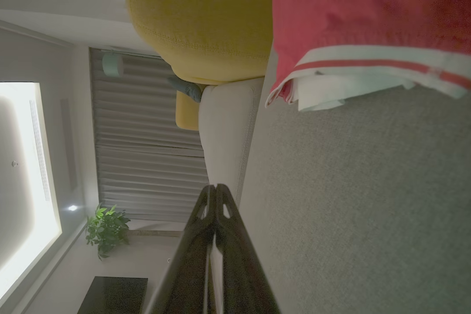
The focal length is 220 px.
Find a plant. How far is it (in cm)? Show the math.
Position in the image: (107, 227)
Opposite edges: (87, 241), (124, 216)
Apparent size = √((124 - 87)² + (241 - 216)²) = 45 px
Real size ≈ 70.8 cm
Depth = focal length × real size / apparent size = 220 × 70.8 / 45 = 346.1 cm
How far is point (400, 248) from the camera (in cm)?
11.9
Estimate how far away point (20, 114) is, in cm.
236.7
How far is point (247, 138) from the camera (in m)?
0.611
